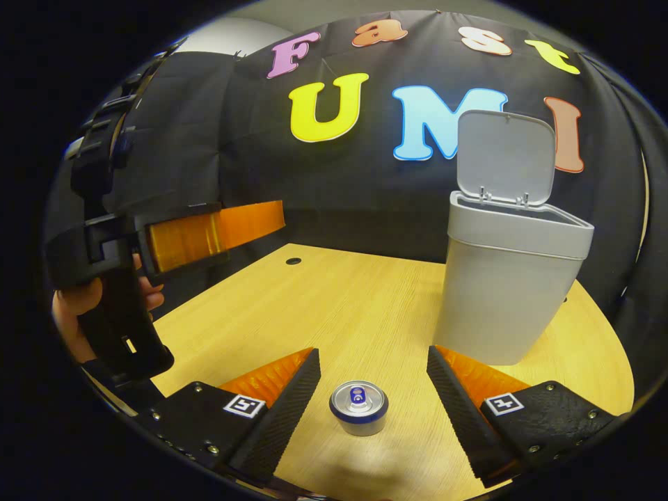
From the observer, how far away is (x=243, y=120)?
72.6cm

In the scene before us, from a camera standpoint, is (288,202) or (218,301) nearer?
(218,301)

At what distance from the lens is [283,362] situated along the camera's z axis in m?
0.123

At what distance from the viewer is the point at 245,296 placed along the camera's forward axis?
1.869 ft

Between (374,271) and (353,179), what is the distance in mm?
332

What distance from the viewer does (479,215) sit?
20.6cm

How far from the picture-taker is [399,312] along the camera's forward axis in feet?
1.515

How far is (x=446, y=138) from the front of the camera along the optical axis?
19.44 inches

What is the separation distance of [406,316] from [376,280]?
0.171 metres

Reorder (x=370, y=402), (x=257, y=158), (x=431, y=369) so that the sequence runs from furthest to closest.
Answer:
1. (x=257, y=158)
2. (x=370, y=402)
3. (x=431, y=369)

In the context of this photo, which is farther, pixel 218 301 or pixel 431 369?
pixel 218 301

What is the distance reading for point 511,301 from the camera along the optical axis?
217mm

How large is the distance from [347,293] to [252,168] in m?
0.669

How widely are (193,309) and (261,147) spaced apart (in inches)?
26.80

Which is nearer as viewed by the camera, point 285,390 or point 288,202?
point 285,390

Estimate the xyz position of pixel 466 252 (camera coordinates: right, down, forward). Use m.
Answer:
(0.160, 0.002, 0.234)

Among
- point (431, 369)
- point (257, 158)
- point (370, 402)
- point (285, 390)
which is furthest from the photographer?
point (257, 158)

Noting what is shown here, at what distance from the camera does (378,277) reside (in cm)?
61.5

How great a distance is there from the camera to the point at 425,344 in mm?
358

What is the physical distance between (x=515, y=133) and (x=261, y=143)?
2.677 ft

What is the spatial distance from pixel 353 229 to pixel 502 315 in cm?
57.6

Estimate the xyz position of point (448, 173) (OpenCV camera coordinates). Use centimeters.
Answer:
(31.8, -25.7, 53.9)

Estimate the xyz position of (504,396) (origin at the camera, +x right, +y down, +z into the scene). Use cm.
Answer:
(7.0, 7.3, 5.3)
